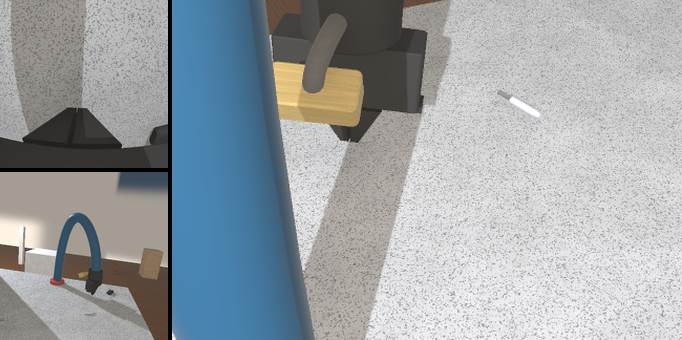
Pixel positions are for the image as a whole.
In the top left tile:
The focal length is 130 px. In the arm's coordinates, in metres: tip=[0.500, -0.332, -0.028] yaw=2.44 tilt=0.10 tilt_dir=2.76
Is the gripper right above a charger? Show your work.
Charger: at (167, 133)
Spot straight below the gripper: (77, 102)
Offset right in the picture ≈ 0.103 m
Offset up in the picture ≈ -0.043 m
Picture right, in the arm's axes = (cos(yaw), sin(yaw)) = (cos(2.44), sin(2.44)) = (-0.764, 0.645)
Picture up, in the arm's axes = (-sin(yaw), cos(yaw)) = (-0.645, -0.764)
Move = offset right × picture right + offset up × picture up = 0.103 × (-0.764, 0.645) + (-0.043) × (-0.645, -0.764) = (-0.051, 0.099) m
Goal = tip + move = (0.500, -0.332) + (-0.051, 0.099) = (0.449, -0.233) m
Distance to move = √((-0.051)² + 0.099²) = 0.111 m
Lined up (within 0.02 m)? 0.111 ≥ 0.02, so no
